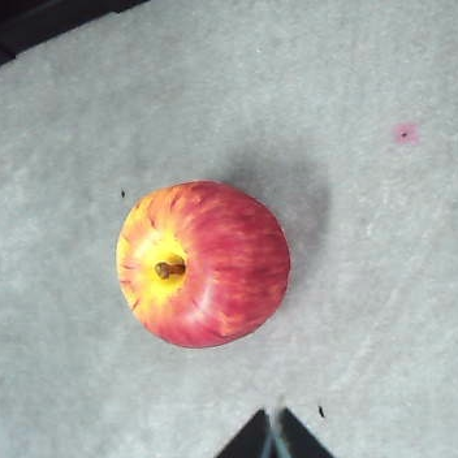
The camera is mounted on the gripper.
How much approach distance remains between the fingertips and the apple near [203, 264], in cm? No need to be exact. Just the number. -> 11
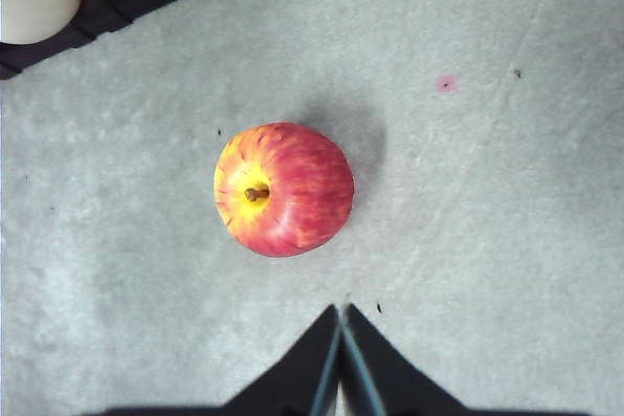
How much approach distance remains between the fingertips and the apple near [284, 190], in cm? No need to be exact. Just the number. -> 11
